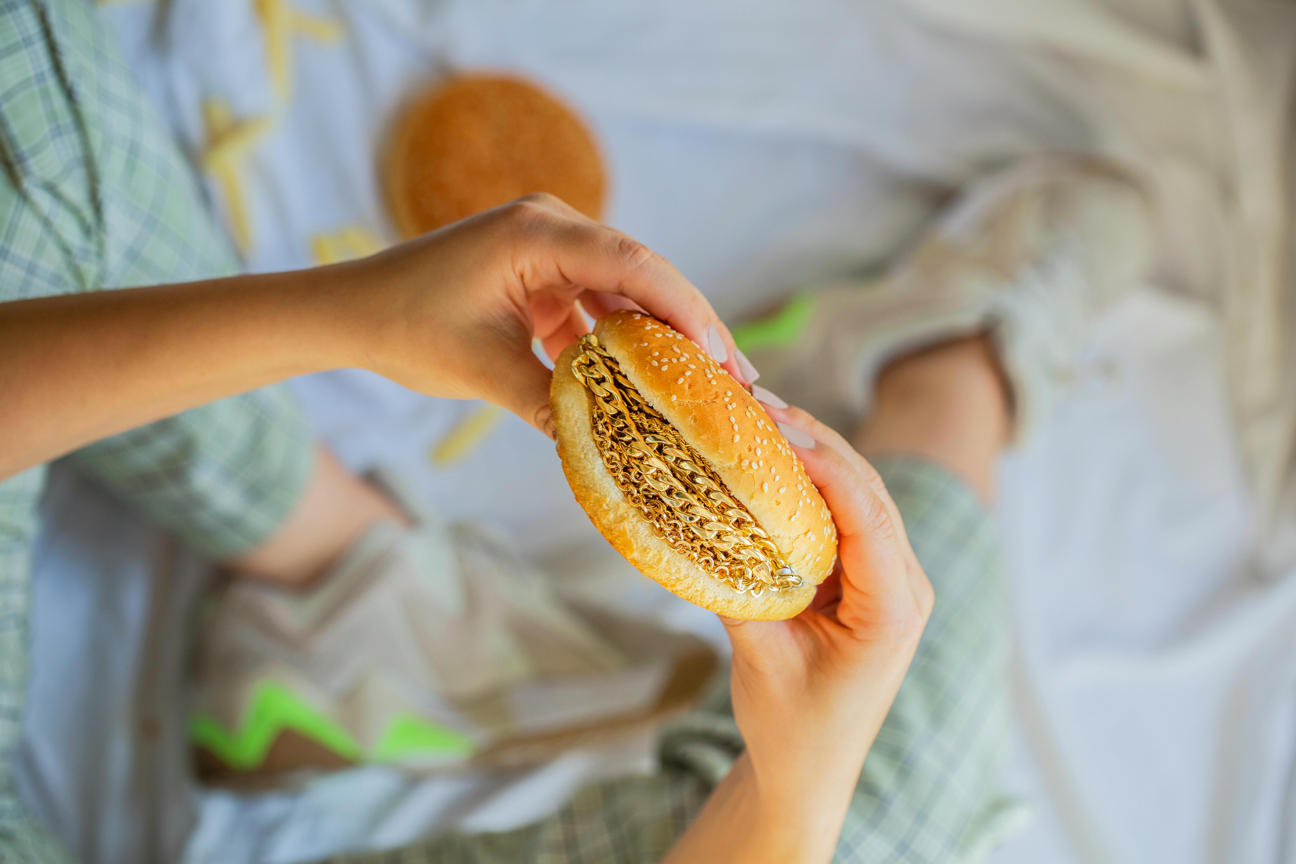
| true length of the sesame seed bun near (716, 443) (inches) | 3.7 |
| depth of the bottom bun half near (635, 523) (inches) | 12.1 |
